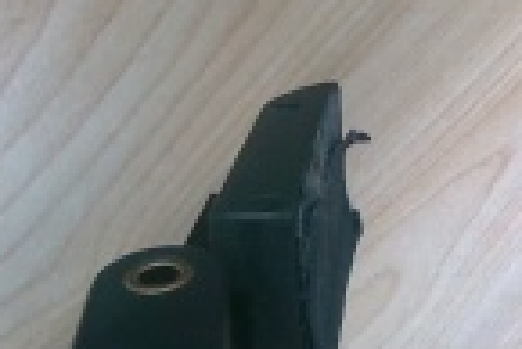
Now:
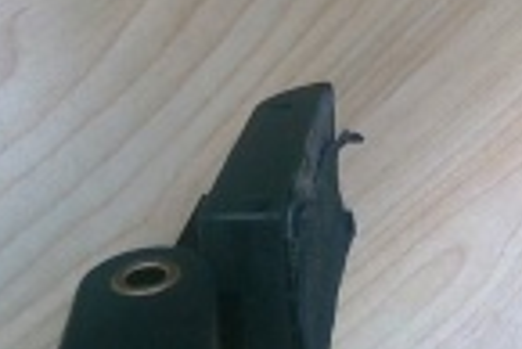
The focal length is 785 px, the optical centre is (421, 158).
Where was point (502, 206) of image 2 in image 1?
[436, 223]
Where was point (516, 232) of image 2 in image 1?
[452, 249]
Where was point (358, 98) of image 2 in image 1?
hidden
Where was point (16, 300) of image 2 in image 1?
out of view
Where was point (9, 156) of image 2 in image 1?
out of view
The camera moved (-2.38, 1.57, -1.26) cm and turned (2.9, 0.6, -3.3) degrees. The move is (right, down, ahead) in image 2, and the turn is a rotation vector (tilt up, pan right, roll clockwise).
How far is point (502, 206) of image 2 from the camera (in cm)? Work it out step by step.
Match in image 1: (436, 223)
Lens distortion: small
With the camera's turn undone = (436, 223) rotated by (-2.9, -0.6, 3.3) degrees = (423, 264)
Parallax in x = 423 - 502 = -79 px
Pixels from centre = 423 - 421 = 2 px
Depth = (focal length * move right - pixels from centre * move ahead) / parallax = (785 * (-2.38) - 2 * (-1.26)) / (-79) = (-1868.3 - (-2.52)) / (-79) = -1865.78 / (-79) = 23.6 cm
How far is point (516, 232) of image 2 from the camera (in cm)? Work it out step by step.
Match in image 1: (452, 249)
Lens distortion: small
With the camera's turn undone = (452, 249) rotated by (-2.9, -0.6, 3.3) degrees = (437, 291)
Parallax in x = 437 - 516 = -79 px
Pixels from centre = 437 - 421 = 16 px
Depth = (focal length * move right - pixels from centre * move ahead) / parallax = (785 * (-2.38) - 16 * (-1.26)) / (-79) = (-1868.3 - (-20.16)) / (-79) = -1848.14 / (-79) = 23.4 cm
